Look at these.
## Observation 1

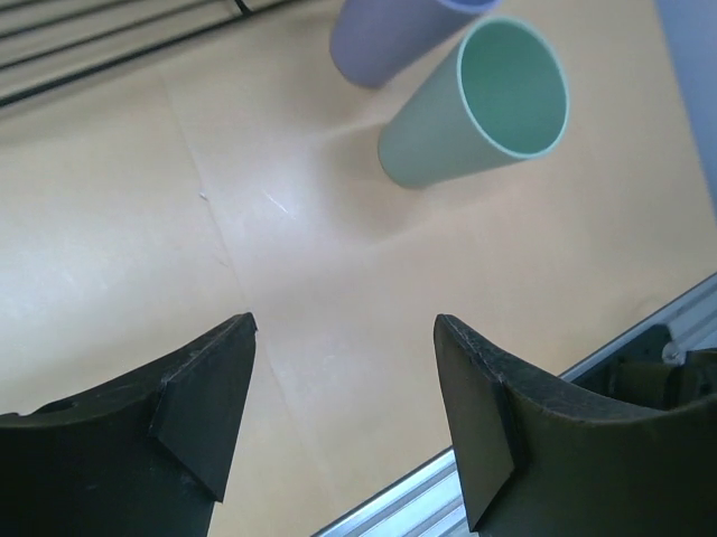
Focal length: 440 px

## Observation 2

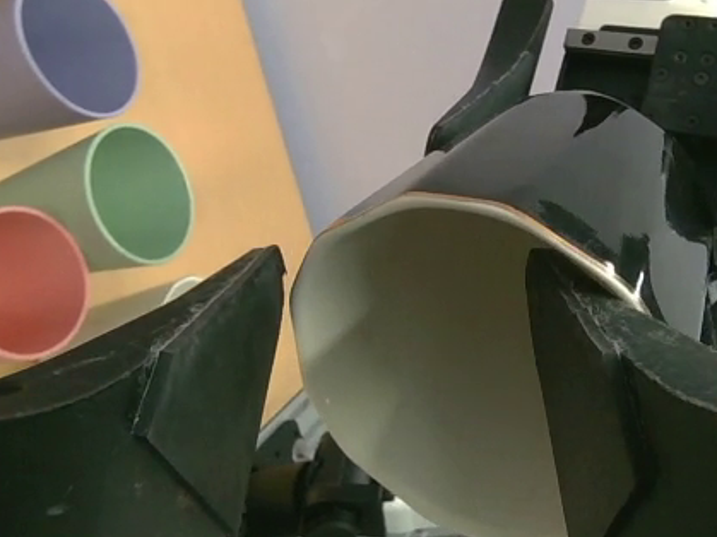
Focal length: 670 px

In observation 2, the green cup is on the left.
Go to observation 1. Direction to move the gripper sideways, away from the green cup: left.
